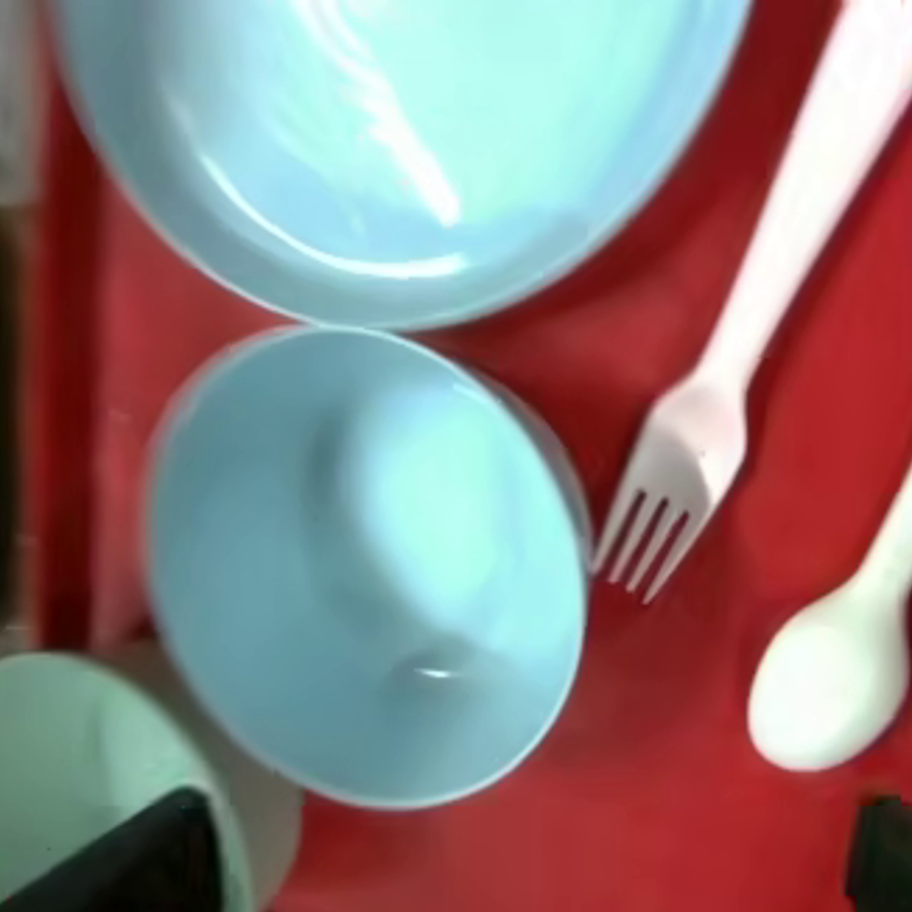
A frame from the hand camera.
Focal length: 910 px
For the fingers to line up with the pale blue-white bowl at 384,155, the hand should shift 4.0 centimeters left.
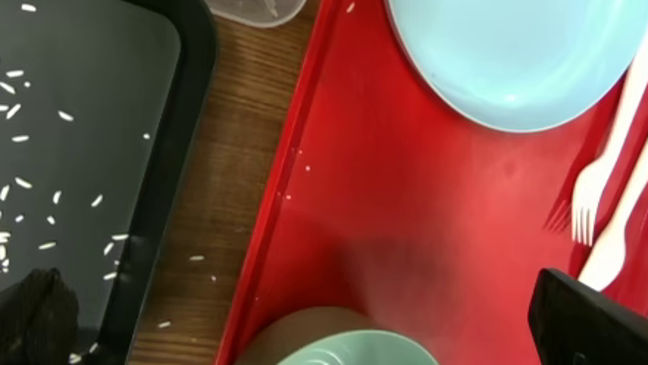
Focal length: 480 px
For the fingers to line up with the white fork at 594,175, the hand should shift 18.7 centimeters right.
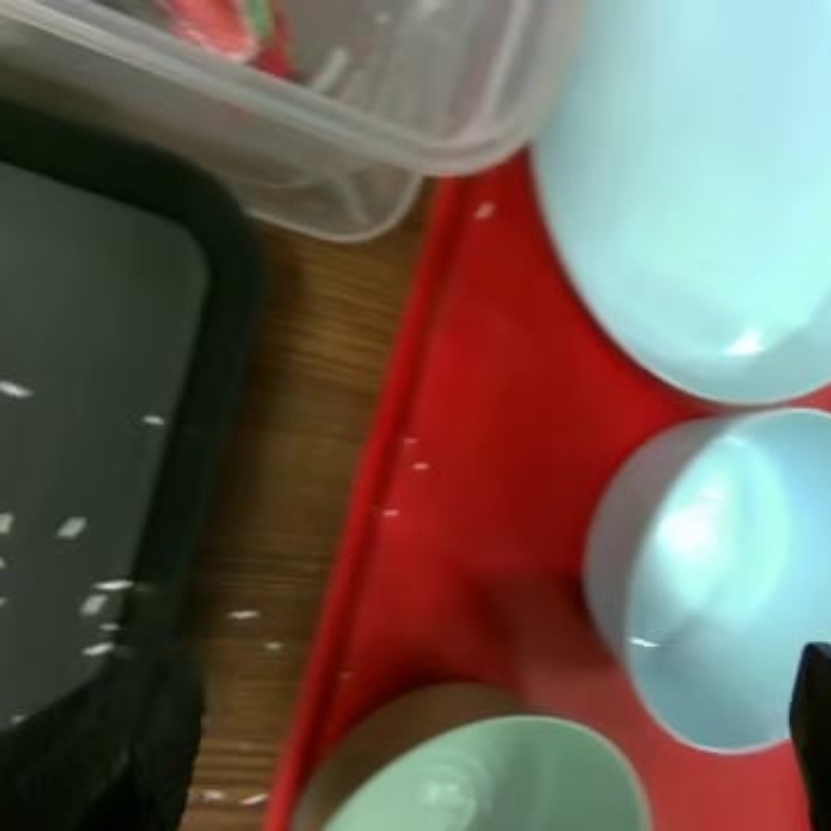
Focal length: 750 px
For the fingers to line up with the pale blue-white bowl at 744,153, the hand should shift 9.0 centimeters right.
